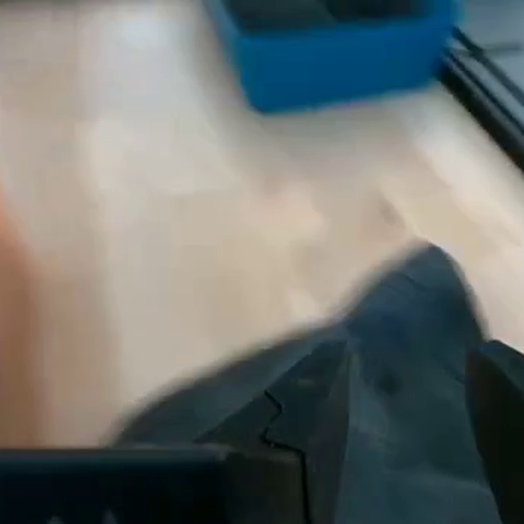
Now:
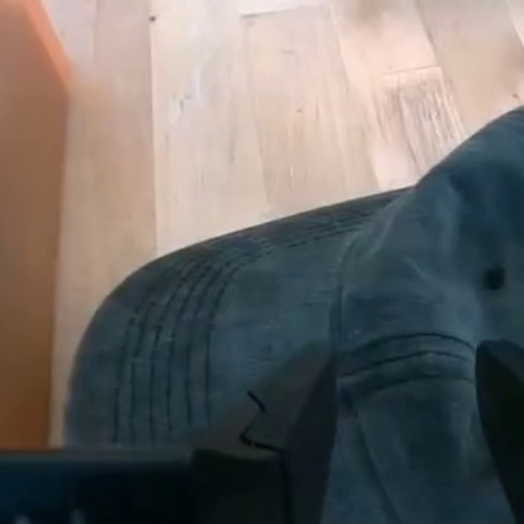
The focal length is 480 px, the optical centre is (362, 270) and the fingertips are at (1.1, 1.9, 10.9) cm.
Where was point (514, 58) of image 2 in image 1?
[381, 210]
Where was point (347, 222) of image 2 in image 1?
[286, 347]
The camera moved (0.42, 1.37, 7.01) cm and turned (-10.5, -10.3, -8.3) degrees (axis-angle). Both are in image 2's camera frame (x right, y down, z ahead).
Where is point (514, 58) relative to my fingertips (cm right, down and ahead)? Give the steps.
Same point in image 1: (381, 210)
Lens distortion: small
Corrected for the turn = (381, 210) rotated by (10.5, 10.3, 8.3) degrees = (487, 125)
Parallax in y = 125 − 58 = 67 px
Pixels from centre = 125 − 270 = -145 px
Depth = (focal length × move down − pixels from centre × move ahead) ÷ parallax = (480 × 1.37 − (-145) × 7.01) ÷ 67 = (657.6 − (-1016.45)) ÷ 67 = 1674.05 ÷ 67 = 25.0 cm
Right of the camera = (x − centre x) × depth ÷ focal length = (514 − 362) × 25.0 ÷ 480 = 7.9 cm
Down from the camera = (y − centre y) × depth ÷ focal length = (58 − 270) × 25.0 ÷ 480 = -11.0 cm
Offset = (right, down, depth) − fingertips = (7.9, -11.0, 25.0) − (1.1, 1.9, 10.9) = (6.8, -12.9, 14.1) cm
Is that point where the fingertips would close? no
